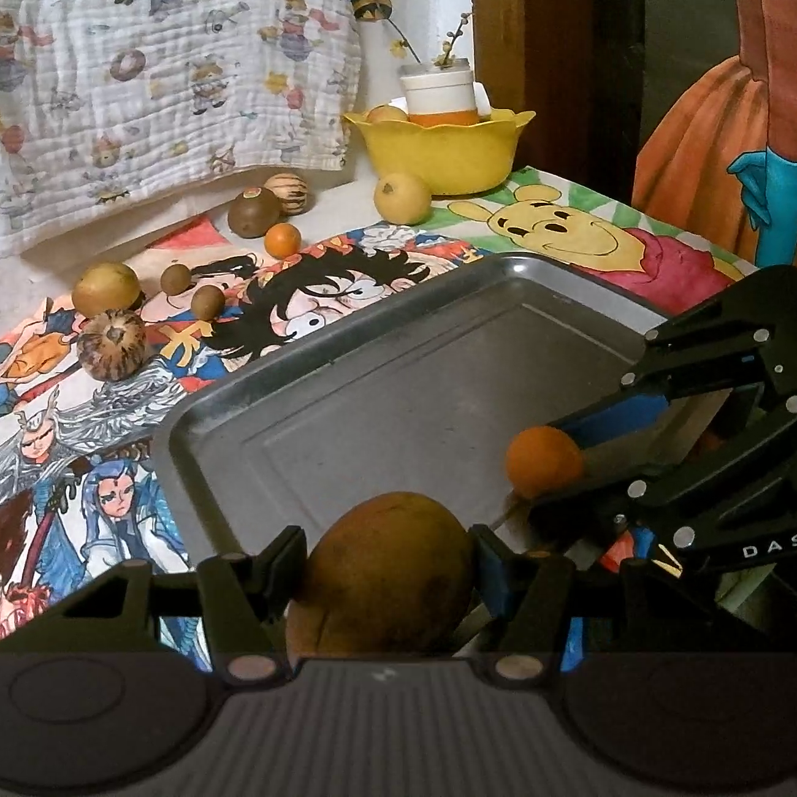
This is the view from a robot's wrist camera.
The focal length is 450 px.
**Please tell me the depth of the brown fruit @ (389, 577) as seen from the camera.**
Its depth is about 12.1 centimeters.

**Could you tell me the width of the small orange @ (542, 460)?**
Somewhere near 3.1 centimeters.

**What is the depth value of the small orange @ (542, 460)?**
The camera is 17.1 centimeters from the small orange @ (542, 460).

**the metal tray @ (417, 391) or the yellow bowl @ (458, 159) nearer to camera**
The metal tray sits closer.

